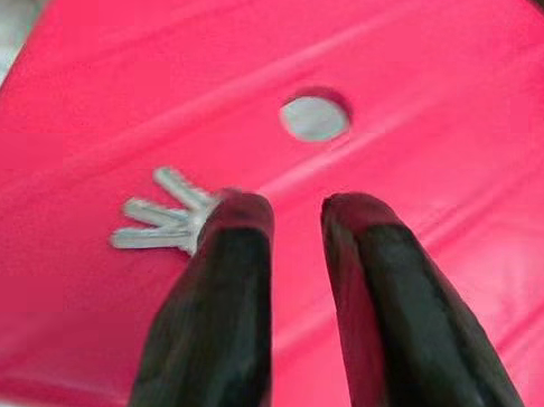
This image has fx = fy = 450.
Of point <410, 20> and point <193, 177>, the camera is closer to point <193, 177>.
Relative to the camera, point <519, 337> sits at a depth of 17.6 centimetres.
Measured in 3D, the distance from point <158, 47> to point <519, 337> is 19.6 centimetres.
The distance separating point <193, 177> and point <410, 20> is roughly 14.9 centimetres.
